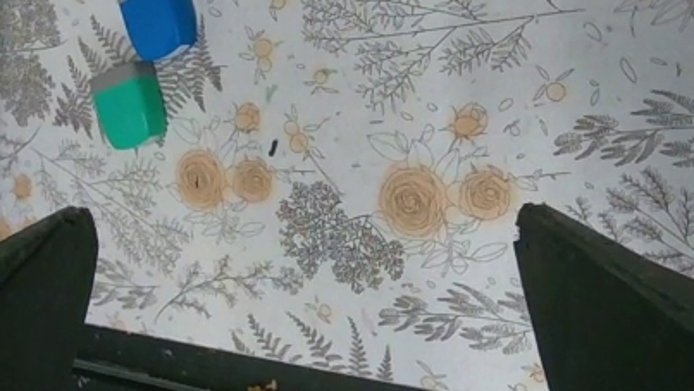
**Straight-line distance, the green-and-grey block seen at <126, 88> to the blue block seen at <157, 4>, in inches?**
2.4 inches

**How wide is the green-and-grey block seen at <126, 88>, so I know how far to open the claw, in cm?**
4.7 centimetres

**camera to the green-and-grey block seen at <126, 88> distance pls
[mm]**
479 millimetres

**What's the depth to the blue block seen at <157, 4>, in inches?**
18.0 inches

